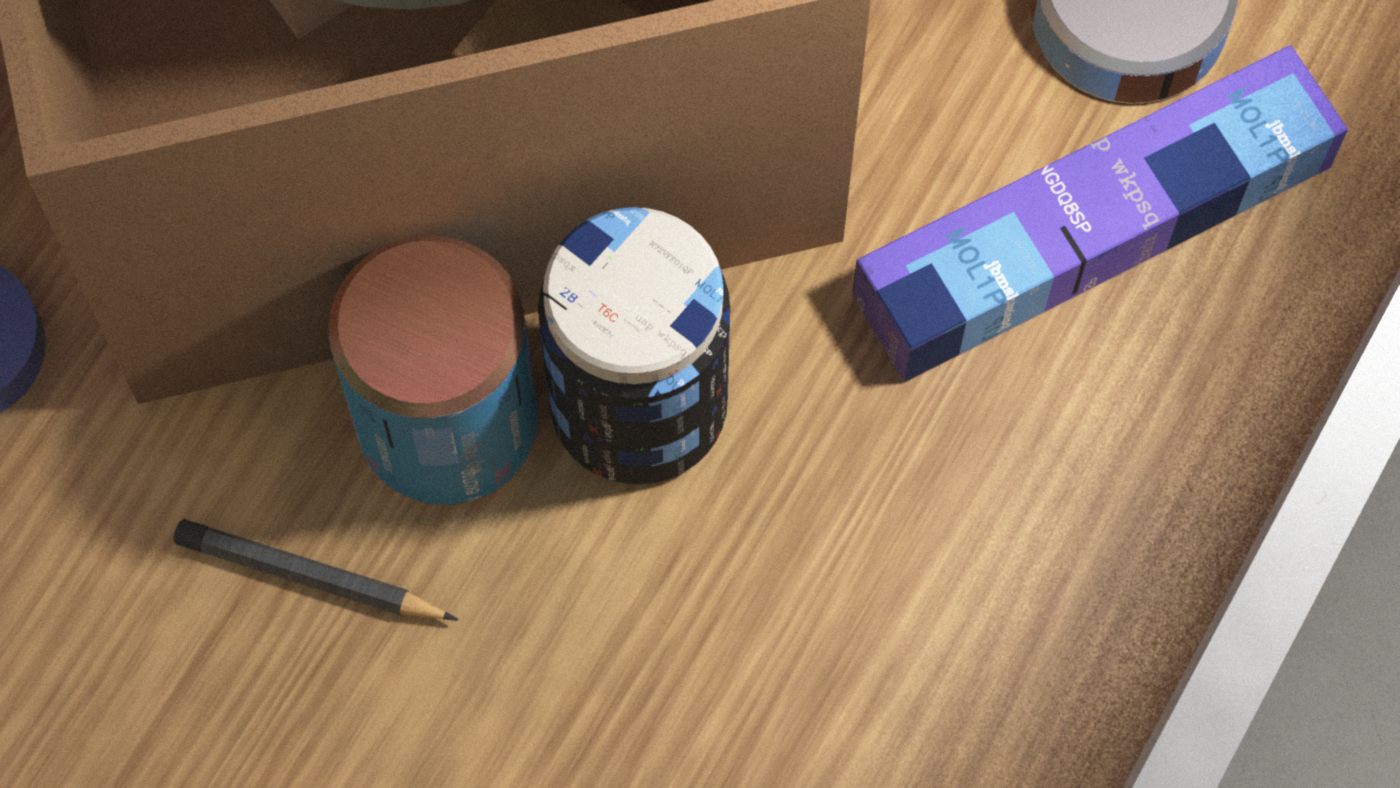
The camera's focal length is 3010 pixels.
[request] At what distance from the camera does the box located at (1097, 212) appear? In feet, please.
[reply] 4.0 feet.
[request] what is distance of the jar located at (635, 345) to the camera
In feet, please.
[reply] 3.6 feet.
[request] the depth at the pencil located at (304, 571)? In feet, please.
[reply] 3.9 feet.
[request] What's the depth to the point at (926, 269)? In feet, please.
[reply] 4.0 feet.
